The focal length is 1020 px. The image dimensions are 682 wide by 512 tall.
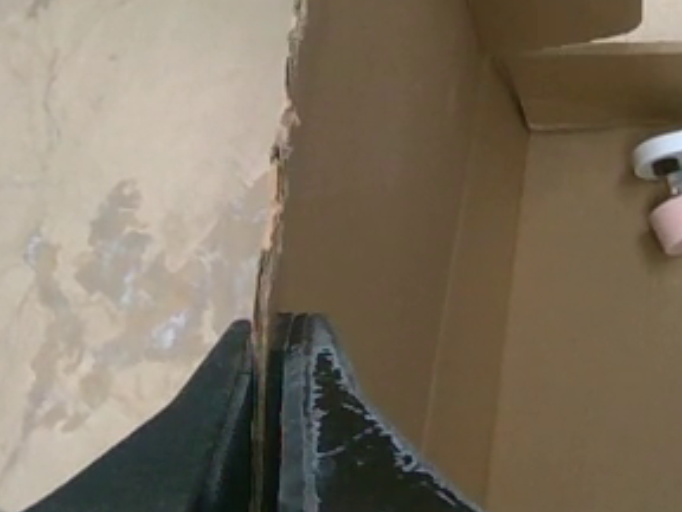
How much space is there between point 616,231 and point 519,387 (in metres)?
0.07

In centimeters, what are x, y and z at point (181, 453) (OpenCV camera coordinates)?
(-1.5, 1.9, 9.9)

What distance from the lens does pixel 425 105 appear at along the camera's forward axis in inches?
10.19

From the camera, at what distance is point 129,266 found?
1.640 feet

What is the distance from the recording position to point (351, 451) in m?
0.10

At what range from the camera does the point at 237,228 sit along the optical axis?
48.4cm

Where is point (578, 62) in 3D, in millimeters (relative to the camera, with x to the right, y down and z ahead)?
(88, -72, 373)

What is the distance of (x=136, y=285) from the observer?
494mm

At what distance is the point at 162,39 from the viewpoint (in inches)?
21.36

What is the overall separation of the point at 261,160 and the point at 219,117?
3.7 cm

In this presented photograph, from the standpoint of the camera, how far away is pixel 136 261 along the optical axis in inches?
19.63

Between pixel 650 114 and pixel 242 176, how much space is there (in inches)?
7.66

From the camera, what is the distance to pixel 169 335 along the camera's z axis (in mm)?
477

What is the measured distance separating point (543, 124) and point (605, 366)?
0.331ft

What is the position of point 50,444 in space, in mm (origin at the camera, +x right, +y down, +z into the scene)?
(-135, 87, 482)

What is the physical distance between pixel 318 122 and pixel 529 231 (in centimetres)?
25.3

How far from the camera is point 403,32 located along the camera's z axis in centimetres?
23.3
